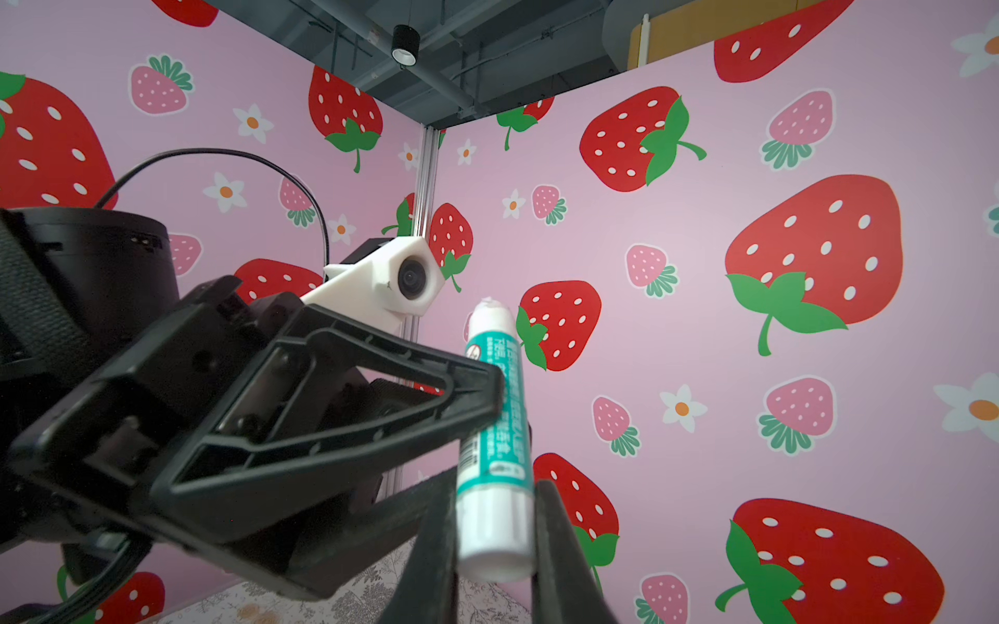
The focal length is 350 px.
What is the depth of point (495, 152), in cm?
79.9
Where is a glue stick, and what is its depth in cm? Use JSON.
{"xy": [494, 503], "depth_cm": 7.6}
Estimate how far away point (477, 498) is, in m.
0.078
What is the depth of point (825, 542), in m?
0.399
